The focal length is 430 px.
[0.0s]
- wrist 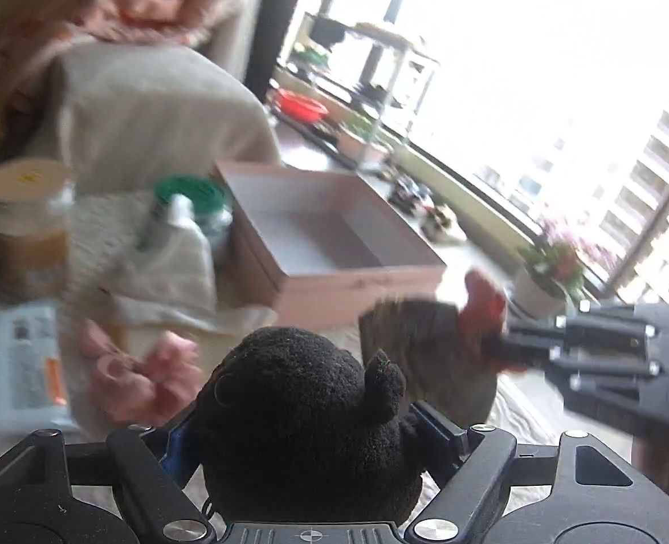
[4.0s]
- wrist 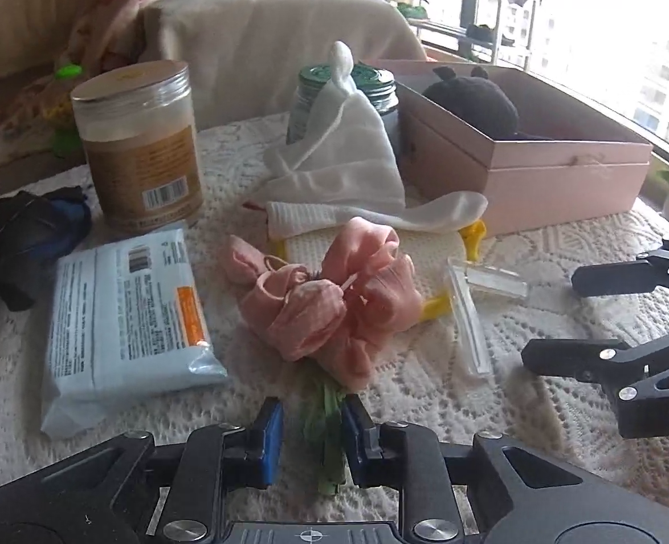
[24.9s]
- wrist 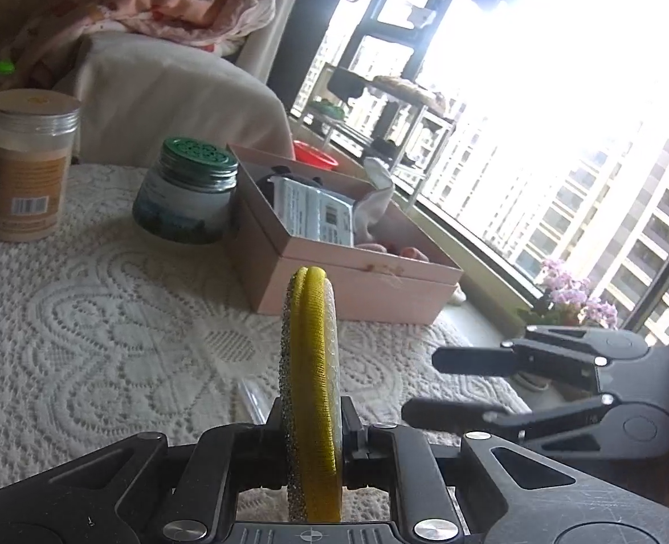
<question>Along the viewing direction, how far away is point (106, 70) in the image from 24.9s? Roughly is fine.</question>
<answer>Approx. 353 millimetres.</answer>
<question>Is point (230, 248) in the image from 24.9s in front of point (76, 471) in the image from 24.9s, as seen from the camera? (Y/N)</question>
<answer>N.</answer>
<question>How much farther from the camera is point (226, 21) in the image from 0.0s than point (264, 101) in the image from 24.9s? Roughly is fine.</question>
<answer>203 millimetres.</answer>
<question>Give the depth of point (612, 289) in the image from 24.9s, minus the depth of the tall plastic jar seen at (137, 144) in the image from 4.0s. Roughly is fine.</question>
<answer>1701 millimetres.</answer>
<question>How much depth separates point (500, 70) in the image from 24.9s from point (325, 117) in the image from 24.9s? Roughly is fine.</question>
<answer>Approx. 447 millimetres.</answer>
